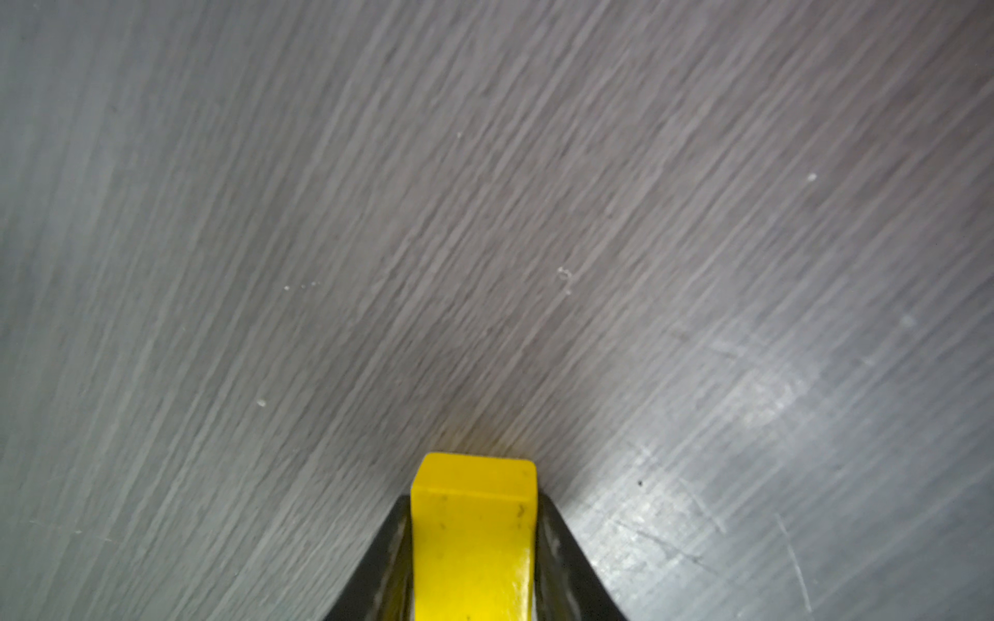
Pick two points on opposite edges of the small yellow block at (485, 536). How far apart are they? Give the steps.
Physical size ≈ 2.9 cm
Edge pixels: (412, 536), (534, 536)
Size in pixels = 534 - 412 = 122 px
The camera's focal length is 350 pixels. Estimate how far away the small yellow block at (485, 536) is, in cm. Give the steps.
Depth = focal length · physical size / size in pixels = 350 · 2.9 / 122 = 8.3 cm
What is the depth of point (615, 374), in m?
0.087
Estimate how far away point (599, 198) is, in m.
0.081
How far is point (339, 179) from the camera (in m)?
0.090
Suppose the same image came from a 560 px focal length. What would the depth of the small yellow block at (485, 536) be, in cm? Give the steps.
Depth = focal length · physical size / size in pixels = 560 · 2.9 / 122 = 13.3 cm
